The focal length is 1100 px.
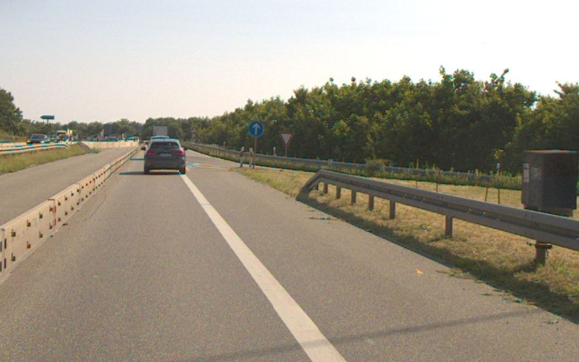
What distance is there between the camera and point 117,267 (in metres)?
12.7

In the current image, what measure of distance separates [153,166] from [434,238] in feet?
96.1

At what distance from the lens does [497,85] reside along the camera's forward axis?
66.2 m

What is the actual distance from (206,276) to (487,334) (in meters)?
4.09

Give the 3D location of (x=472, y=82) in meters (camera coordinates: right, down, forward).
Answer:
(11.13, -5.78, 68.52)

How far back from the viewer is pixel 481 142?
63.3 m

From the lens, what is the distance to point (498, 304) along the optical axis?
10679 mm

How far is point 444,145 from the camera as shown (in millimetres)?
70336

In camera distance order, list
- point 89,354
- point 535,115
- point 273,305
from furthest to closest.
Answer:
point 535,115 > point 273,305 > point 89,354

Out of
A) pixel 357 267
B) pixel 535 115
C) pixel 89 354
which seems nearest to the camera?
pixel 89 354

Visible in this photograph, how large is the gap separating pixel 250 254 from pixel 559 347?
6562mm

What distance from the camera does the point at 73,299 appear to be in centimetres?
1014

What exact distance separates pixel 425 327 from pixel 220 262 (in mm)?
4853

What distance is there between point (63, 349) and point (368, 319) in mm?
2926

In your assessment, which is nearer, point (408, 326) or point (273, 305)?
point (408, 326)

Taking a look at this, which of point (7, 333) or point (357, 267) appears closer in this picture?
point (7, 333)

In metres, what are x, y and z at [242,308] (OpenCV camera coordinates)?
(-0.43, 1.11, 10.13)

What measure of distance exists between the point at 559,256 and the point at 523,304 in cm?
371

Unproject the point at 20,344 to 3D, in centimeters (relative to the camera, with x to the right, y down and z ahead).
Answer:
(-197, 115, 795)

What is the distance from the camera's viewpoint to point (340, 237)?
57.5ft

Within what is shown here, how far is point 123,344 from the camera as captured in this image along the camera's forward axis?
8.05 meters

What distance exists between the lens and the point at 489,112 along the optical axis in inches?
2497
